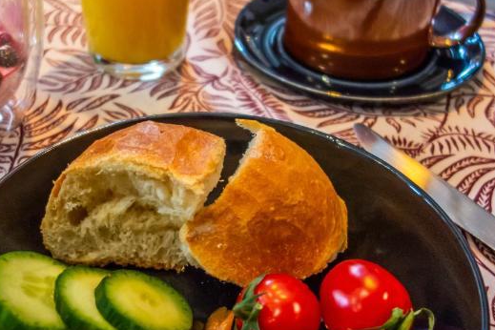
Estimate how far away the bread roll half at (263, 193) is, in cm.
26.8
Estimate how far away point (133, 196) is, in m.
0.28
